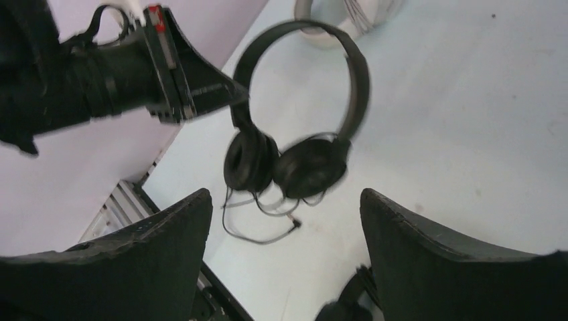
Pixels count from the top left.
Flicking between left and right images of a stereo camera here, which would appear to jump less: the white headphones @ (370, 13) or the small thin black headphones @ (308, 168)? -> the white headphones
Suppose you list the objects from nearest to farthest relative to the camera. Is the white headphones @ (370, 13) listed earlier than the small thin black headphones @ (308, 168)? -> no
